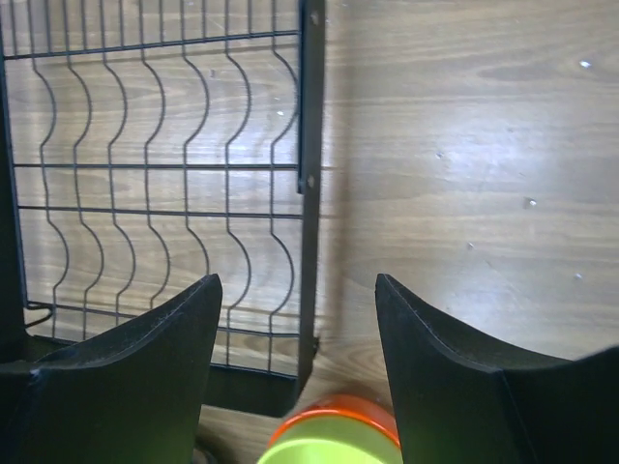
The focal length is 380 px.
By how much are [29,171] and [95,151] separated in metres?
0.081

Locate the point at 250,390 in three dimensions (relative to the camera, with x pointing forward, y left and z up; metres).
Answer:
(0.281, 0.045, -0.116)

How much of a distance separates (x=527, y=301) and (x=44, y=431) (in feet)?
0.922

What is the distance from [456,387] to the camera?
66mm

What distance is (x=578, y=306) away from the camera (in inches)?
10.00

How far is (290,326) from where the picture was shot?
31.1 centimetres

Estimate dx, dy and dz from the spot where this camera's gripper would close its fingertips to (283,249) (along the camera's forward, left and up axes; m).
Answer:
(0.154, 0.016, 0.007)

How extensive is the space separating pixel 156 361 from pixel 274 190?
0.221 metres

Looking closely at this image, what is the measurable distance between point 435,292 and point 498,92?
0.143m

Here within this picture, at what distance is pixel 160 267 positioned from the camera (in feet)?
1.103

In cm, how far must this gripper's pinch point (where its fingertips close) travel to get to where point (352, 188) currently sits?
14.8

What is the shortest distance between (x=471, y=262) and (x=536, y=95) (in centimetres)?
11.7

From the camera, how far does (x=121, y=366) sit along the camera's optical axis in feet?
0.237

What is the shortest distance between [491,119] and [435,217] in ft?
0.244

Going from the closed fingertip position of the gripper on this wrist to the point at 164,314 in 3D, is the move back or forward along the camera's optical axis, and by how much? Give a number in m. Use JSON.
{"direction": "back", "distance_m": 0.046}

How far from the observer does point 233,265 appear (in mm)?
317

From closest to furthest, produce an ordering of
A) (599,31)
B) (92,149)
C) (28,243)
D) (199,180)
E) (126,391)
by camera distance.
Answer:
(126,391), (599,31), (199,180), (92,149), (28,243)

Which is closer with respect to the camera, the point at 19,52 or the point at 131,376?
the point at 131,376

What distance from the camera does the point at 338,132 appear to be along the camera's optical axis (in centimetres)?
28.0

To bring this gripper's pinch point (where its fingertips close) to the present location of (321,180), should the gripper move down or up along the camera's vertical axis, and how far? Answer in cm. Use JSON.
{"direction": "up", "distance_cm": 6.0}

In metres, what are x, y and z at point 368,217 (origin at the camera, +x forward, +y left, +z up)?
(0.283, -0.042, 0.012)

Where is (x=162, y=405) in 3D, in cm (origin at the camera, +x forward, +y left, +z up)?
(9.1, 3.6, -4.2)

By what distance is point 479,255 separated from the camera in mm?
266

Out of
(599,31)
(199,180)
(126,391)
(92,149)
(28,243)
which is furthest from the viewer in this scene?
(28,243)

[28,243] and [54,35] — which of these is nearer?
[54,35]

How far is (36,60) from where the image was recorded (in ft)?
1.116

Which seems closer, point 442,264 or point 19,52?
point 442,264
